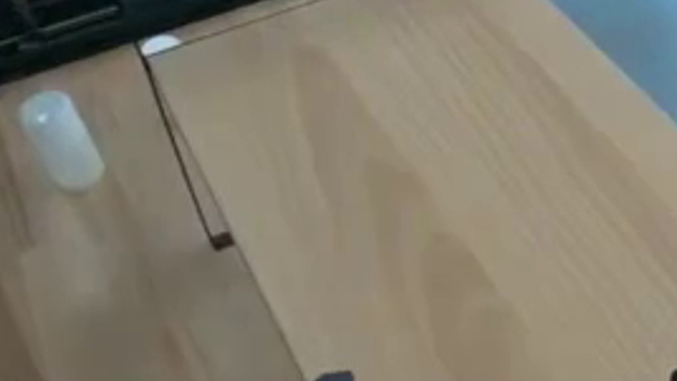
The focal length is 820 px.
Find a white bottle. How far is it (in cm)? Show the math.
Location: (54, 124)
Opposite edges: (37, 94), (85, 188)
Size in the image = √((85 − 37)² + (188 − 94)²) = 106 px
Physical size ≈ 6.6 cm
Depth = focal length × physical size ÷ size in the image = 820 × 6.6 ÷ 106 = 51.1 cm
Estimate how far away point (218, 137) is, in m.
0.365
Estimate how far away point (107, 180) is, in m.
0.548
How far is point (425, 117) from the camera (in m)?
0.371
